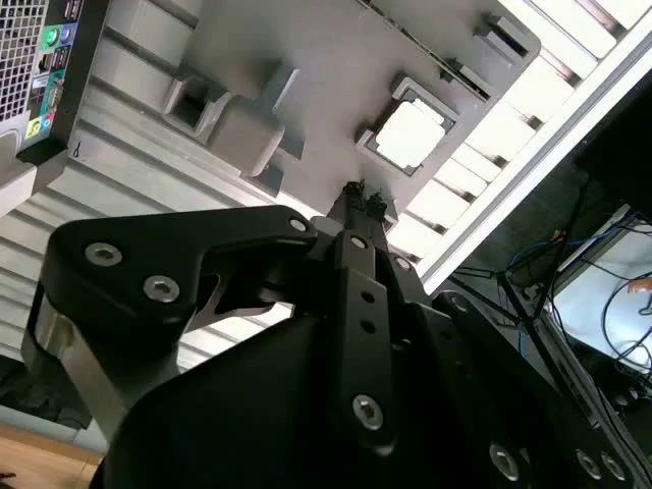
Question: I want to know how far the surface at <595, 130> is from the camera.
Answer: approx. 116.4 cm

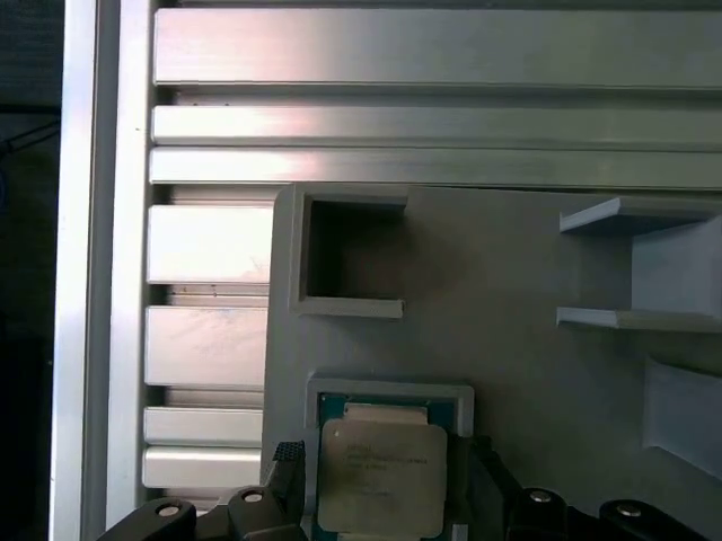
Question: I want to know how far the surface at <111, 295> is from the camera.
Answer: approx. 17.9 cm

